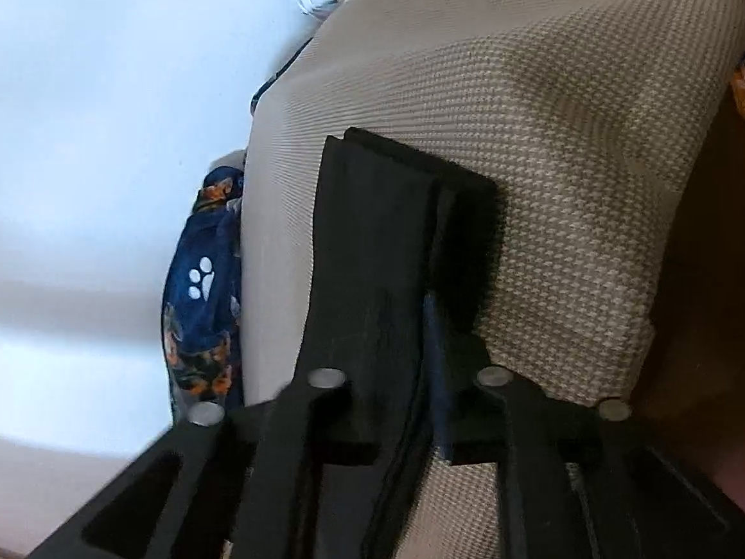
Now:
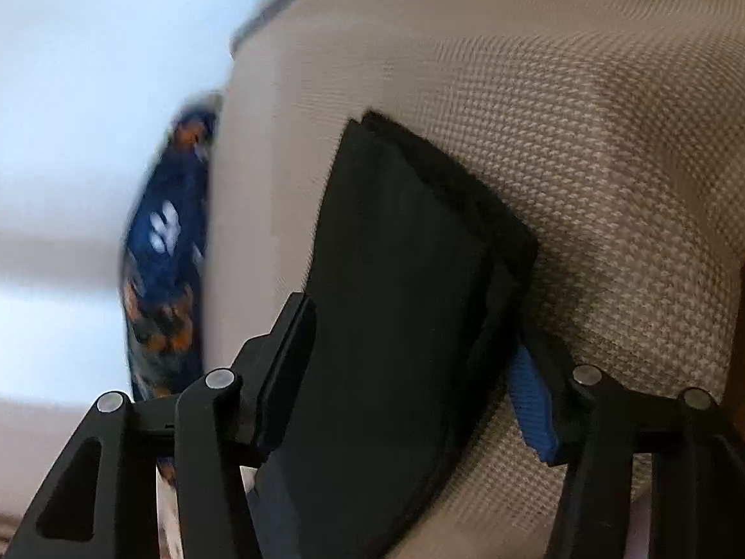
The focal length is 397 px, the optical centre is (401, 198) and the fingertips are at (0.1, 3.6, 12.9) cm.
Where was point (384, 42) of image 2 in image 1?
[363, 72]
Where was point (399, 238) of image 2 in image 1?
[378, 229]
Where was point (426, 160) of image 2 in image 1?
[389, 152]
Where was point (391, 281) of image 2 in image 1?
[375, 268]
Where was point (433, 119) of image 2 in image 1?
[396, 122]
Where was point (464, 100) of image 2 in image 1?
[419, 104]
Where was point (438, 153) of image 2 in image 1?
[400, 146]
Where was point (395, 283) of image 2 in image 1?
[378, 268]
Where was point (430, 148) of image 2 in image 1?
[393, 143]
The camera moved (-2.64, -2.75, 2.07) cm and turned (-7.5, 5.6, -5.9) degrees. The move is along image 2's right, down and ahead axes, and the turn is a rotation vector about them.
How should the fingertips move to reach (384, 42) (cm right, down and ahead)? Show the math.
Same point in image 1: (363, 72)
Lens distortion: small
With the camera's turn undone = (363, 72) rotated by (7.5, -5.6, 5.9) degrees = (337, 4)
Disparity in x = 337 - 384 = -47 px
Pixels from centre = 337 - 401 = -64 px
Depth = (focal length * move right - pixels from centre * move ahead) / disparity = (397 * (-2.64) - (-64) * 2.07) / (-47) = (-1048.08 - (-132.48)) / (-47) = -915.6 / (-47) = 19.5 cm
Right of the camera ≈ -0.9 cm
Down from the camera ≈ -8.1 cm
From the fingertips = (right, down, depth) - fingertips = (-0.9, -8.1, 19.5) - (0.1, 3.6, 12.9) = (-1.0, -11.7, 6.6) cm
Would the fingertips close on that exact spot? no
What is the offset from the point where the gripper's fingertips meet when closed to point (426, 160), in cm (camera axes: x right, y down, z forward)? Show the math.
Same point in image 1: (389, 152)
Lens distortion: small
With the camera's turn undone = (389, 152) rotated by (7.5, -5.6, 5.9) degrees = (357, 95)
Disparity in x = 357 - 426 = -69 px
Pixels from centre = 357 - 401 = -44 px
Depth = (focal length * move right - pixels from centre * move ahead) / disparity = (397 * (-2.64) - (-44) * 2.07) / (-69) = (-1048.08 - (-91.08)) / (-69) = -957 / (-69) = 13.9 cm
Right of the camera = (x - centre x) * depth / focal length = (426 - 401) * 13.9 / 397 = 0.9 cm
Down from the camera = (y - centre y) * depth / focal length = (160 - 198) * 13.9 / 397 = -1.3 cm
From the fingertips = (right, down, depth) - fingertips = (0.9, -1.3, 13.9) - (0.1, 3.6, 12.9) = (0.8, -4.9, 1.0) cm
Would the fingertips close on that exact spot? no
